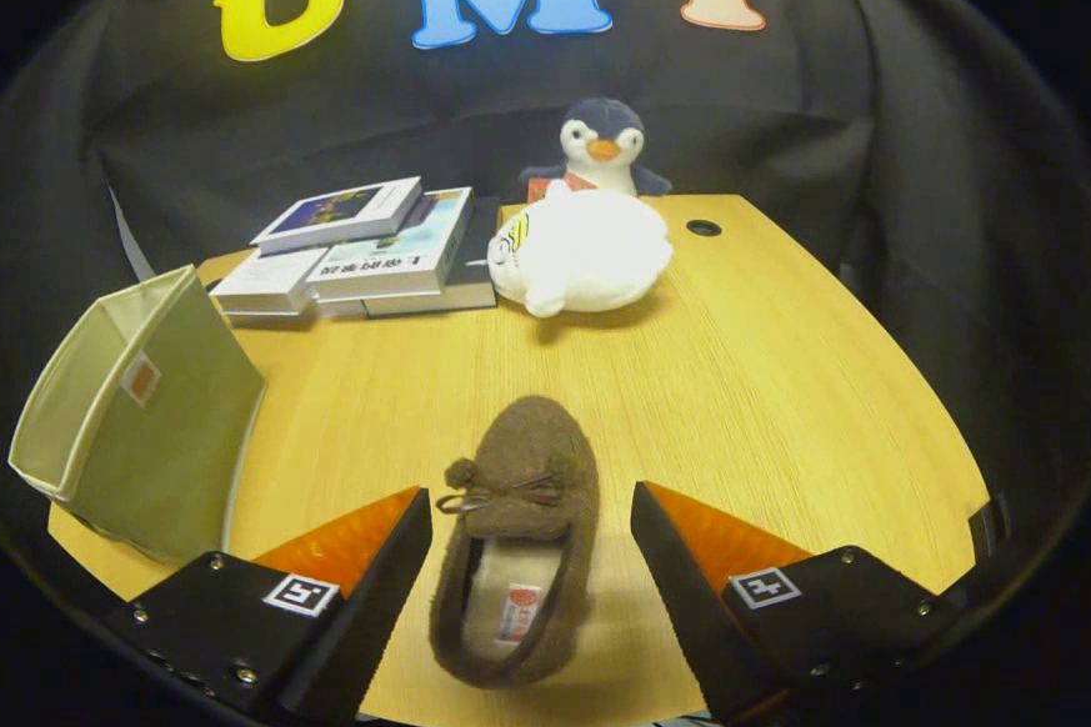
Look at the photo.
**Suppose the photo is turned upside down. Does the penguin plush at pixel (x=600, y=135) end up nearer the bottom than the white plush toy at pixel (x=577, y=254)?**
yes

**Towing the white plush toy at pixel (x=577, y=254) and the brown fuzzy shoe at pixel (x=511, y=588) away from the lens together, is the brown fuzzy shoe at pixel (x=511, y=588) the trailing one?**
yes

